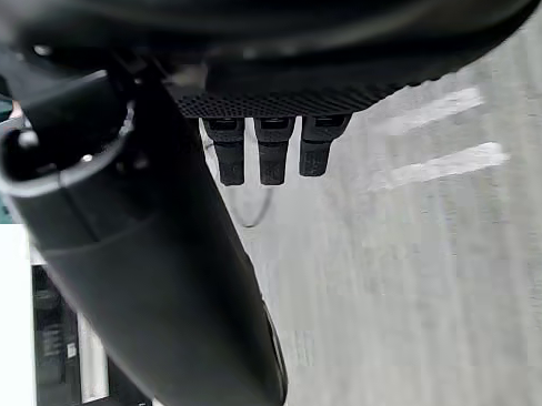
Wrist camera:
Point x=317, y=27 closer than point x=266, y=146? (yes/no)
=> yes
How far is point x=18, y=241 from where the picture was taken? Answer in centimeters. Round it.
=> 126 cm
From the camera, how far is point x=86, y=401? Answer in centimeters. Round it.
=> 99 cm
what's the real distance point x=317, y=27 to point x=18, y=241
Answer in centimeters. Round it.
=> 158 cm
Let me know the depth of point x=129, y=331. Answer in centimeters. Round it.
=> 6 cm
Compare the depth of point x=160, y=358 and point x=540, y=69. Which is farther?
=> point x=540, y=69
